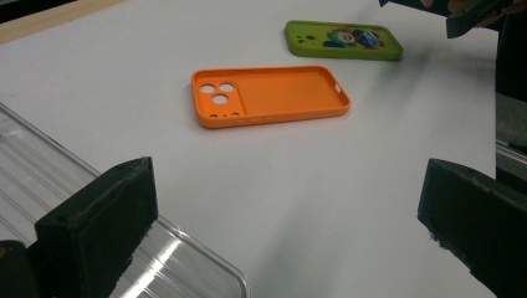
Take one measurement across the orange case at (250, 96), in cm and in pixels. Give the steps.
True span ≈ 15.4 cm
Opposite edges: (195, 99), (345, 93)
Span in pixels = √((345 - 195)² + (99 - 93)²) = 150 px
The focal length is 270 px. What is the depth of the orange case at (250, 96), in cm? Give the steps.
Depth = focal length × true span / span in pixels = 270 × 15.4 / 150 = 27.7 cm
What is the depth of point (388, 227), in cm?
19.7
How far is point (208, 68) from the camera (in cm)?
30.1
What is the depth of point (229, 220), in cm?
18.7
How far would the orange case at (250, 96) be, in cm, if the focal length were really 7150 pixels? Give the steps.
Depth = focal length × true span / span in pixels = 7150 × 15.4 / 150 = 734.1 cm
